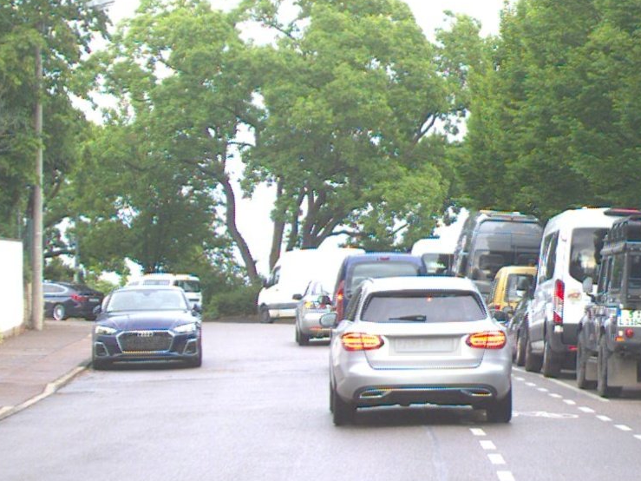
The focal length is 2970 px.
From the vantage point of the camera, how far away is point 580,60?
151ft

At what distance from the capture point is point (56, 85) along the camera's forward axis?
7659 centimetres

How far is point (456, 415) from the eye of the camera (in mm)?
29841

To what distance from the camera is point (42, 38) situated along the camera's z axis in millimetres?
75696

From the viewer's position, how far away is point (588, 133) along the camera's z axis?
154 ft

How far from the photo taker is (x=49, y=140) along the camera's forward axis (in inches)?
2986

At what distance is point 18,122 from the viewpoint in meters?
77.4

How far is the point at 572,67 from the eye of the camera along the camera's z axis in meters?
47.7

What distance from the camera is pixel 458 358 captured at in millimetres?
28226
